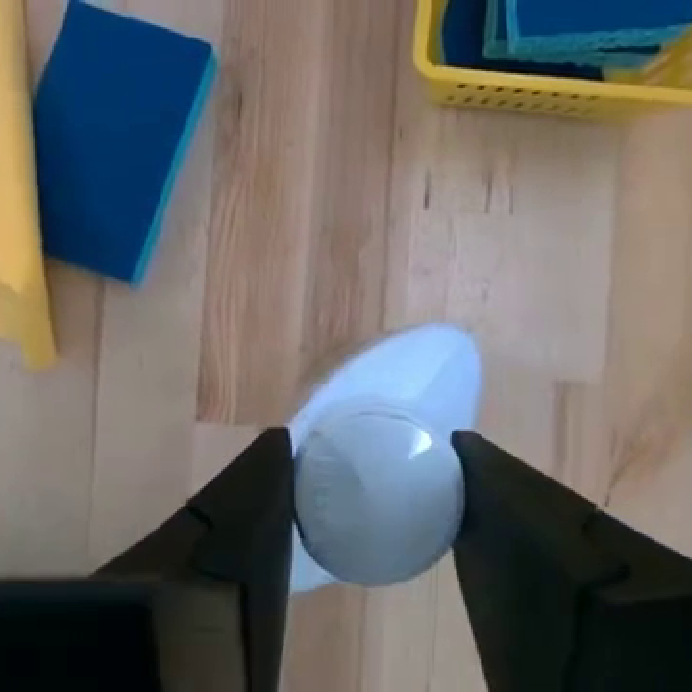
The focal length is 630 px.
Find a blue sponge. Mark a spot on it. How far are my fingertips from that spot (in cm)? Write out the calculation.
Where the fingertips would meet: at (372, 456), depth ≈ 10.9 cm
Blue sponge: at (127, 77), depth ≈ 26.1 cm
Forward = object depth - fingertip depth = 26.1 - 10.9 = 15.2 cm
Right of the fingertips ≈ -8.7 cm
Down from the fingertips ≈ -13.2 cm
Total distance = √(forward² + right² + down²) = √(15.2² + (-8.7)² + (-13.2)²) = 21.9 cm
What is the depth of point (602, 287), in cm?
27.2
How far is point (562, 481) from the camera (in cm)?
27.2
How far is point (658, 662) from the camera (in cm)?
4.9
